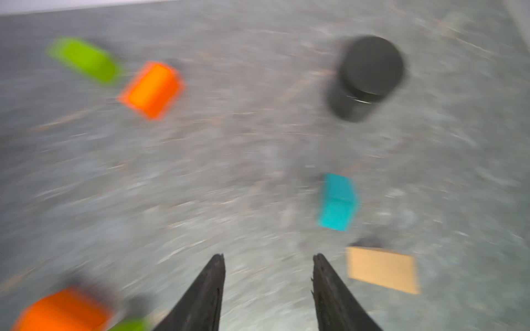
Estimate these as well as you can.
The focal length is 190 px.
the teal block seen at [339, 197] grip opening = 3.6 centimetres
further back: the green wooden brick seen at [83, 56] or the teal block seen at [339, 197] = The green wooden brick
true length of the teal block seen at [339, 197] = 5.8 centimetres
